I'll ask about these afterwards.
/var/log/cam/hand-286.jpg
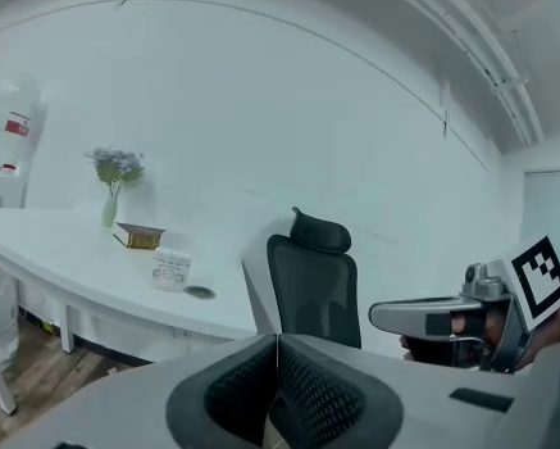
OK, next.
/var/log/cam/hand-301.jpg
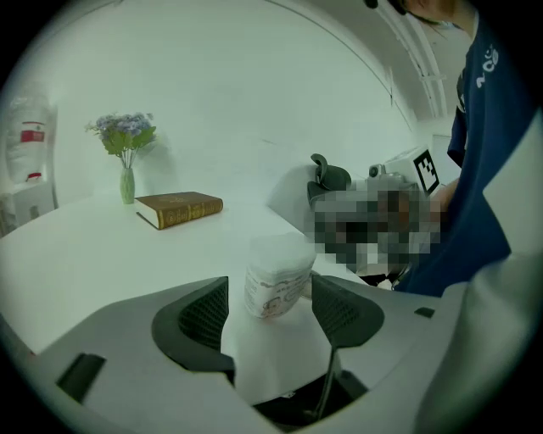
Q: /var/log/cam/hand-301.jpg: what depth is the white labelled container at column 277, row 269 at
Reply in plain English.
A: Estimated at 9.5 centimeters.
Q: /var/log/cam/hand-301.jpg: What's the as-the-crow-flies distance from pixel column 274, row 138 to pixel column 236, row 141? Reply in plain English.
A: The distance is about 18.7 centimeters.
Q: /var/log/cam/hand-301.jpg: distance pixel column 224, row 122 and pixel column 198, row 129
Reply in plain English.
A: Just about 11.3 centimeters.
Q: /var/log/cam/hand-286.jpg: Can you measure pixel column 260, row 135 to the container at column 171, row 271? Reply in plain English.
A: About 79.9 centimeters apart.
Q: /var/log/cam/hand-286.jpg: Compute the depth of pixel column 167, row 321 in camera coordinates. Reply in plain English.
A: Looks like 26.4 centimeters.
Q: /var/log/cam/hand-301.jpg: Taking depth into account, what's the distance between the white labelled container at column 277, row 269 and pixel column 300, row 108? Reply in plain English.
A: It's about 79.5 centimeters.
